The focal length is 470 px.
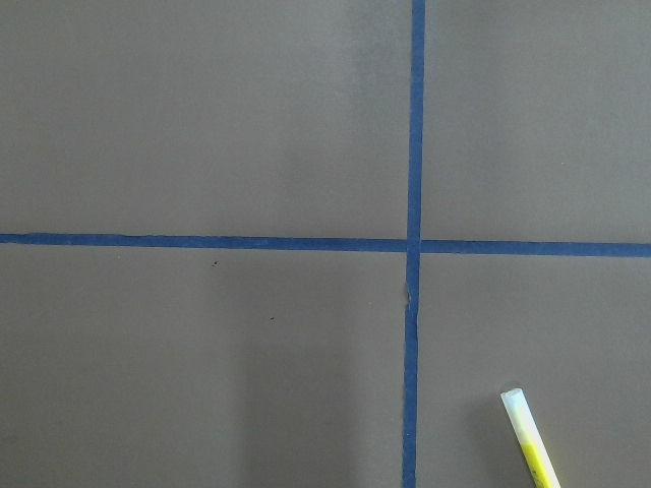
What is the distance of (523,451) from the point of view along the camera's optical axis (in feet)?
1.125

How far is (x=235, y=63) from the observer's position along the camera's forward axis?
15.41 inches

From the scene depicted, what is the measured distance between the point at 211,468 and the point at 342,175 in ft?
0.842

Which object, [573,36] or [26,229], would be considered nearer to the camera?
[573,36]

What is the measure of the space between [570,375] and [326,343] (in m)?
0.183

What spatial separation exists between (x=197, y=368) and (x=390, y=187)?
8.37 inches

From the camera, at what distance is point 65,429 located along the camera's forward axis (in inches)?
15.43

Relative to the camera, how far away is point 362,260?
370 mm

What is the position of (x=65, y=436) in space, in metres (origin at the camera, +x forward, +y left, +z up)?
(0.392, 0.218, -0.163)

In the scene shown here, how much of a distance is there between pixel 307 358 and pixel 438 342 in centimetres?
10.3

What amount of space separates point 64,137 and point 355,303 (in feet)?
0.946

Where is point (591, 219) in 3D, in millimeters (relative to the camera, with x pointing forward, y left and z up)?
(351, -198, 17)

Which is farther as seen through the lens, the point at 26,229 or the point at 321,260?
the point at 26,229

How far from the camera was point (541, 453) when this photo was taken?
0.339 metres

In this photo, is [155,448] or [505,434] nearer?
[505,434]

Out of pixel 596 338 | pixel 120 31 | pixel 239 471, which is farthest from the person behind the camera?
pixel 120 31

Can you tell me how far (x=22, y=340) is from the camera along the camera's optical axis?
1.317 feet

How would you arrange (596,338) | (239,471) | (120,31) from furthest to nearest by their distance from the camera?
(120,31)
(239,471)
(596,338)

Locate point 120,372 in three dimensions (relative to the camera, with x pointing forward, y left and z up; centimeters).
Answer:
(38.9, 17.1, -10.8)

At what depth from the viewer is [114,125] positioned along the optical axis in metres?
0.402

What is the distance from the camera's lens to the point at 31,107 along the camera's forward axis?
412mm

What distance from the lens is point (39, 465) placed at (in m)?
0.393

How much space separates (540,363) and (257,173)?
0.263 meters
